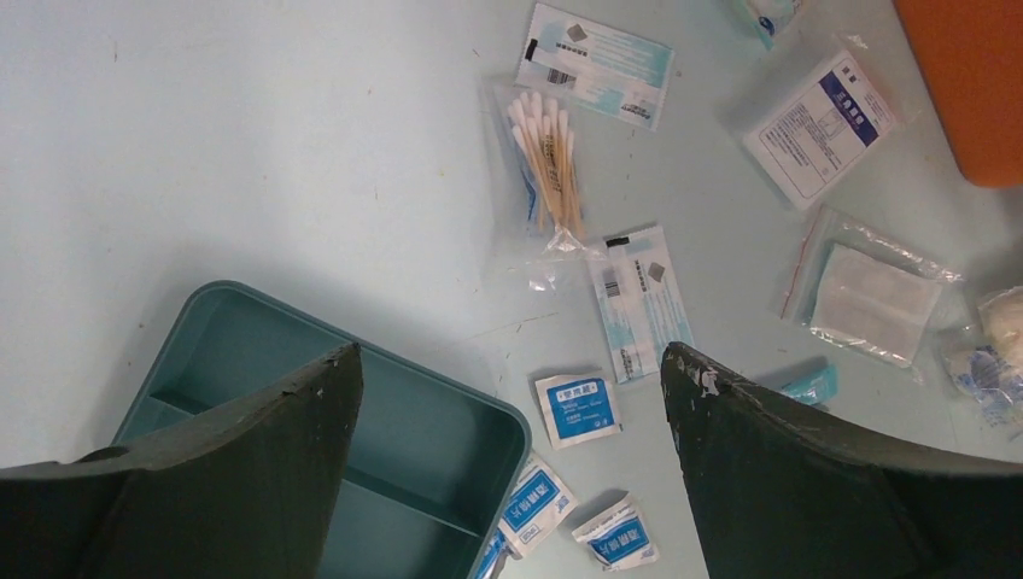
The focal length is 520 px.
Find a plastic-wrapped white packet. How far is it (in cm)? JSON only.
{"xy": [542, 503], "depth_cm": 33.9}
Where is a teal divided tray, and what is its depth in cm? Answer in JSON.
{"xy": [438, 452], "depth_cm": 33.0}
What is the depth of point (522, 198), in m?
0.348
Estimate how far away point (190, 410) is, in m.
0.293
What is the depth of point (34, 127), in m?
0.306
